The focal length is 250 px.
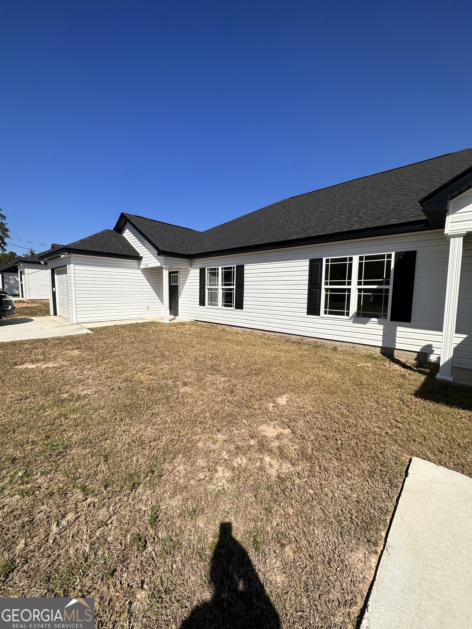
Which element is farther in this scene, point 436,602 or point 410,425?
point 410,425

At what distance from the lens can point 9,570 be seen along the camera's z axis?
1.58 meters

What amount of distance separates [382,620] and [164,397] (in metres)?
3.37

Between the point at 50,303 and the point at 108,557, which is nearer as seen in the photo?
the point at 108,557

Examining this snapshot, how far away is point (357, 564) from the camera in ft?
5.48

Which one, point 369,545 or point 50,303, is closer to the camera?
point 369,545

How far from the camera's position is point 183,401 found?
3.94 m

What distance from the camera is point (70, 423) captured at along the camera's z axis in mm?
3252

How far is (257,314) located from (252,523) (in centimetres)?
799

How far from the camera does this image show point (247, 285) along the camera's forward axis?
32.9 ft

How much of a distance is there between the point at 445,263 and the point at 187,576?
7.30 m

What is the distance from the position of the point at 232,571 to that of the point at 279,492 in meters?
0.75

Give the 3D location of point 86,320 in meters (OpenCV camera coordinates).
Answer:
(-6.91, 0.29, 11.65)

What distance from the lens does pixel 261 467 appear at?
255cm

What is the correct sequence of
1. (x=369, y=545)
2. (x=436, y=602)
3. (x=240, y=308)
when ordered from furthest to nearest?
(x=240, y=308)
(x=369, y=545)
(x=436, y=602)

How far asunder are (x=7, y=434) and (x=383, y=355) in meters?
7.65

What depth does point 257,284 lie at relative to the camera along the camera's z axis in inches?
382

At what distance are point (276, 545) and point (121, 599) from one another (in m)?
1.00

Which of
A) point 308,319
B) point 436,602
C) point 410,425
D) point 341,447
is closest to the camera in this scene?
point 436,602

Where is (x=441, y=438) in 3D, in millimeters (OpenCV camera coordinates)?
(2520, 1528, 3084)

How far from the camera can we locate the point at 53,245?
2477cm

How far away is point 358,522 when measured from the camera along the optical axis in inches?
76.9

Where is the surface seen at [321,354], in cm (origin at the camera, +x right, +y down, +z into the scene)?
(235, 109, 689)
